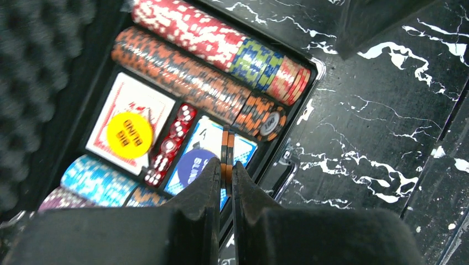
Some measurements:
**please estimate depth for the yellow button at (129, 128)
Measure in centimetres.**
24.1 centimetres

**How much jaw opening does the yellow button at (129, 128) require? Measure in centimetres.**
4.7 centimetres

